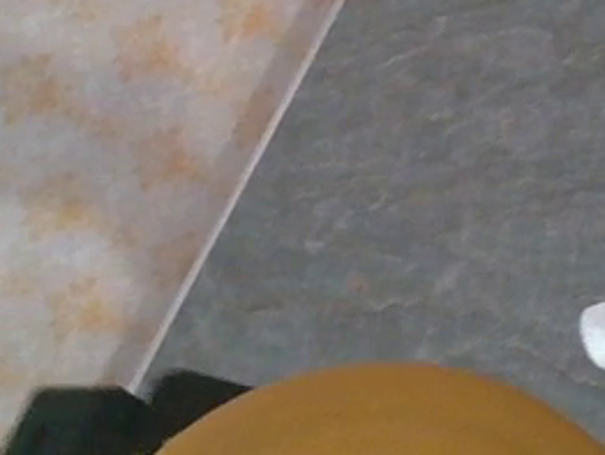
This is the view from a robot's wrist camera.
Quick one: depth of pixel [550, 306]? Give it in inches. Roughly 18.7 inches from the viewpoint.
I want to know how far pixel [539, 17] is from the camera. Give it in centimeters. Roughly 56.1 centimeters from the viewpoint.
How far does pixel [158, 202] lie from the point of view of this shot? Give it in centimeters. Maybe 79.0 centimeters.
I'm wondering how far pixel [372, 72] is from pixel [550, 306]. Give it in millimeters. Looks like 259 millimeters.
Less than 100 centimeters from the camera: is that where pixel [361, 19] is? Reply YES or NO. YES
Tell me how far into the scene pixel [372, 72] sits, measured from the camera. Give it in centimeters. The camera is 66.5 centimeters from pixel [372, 72].
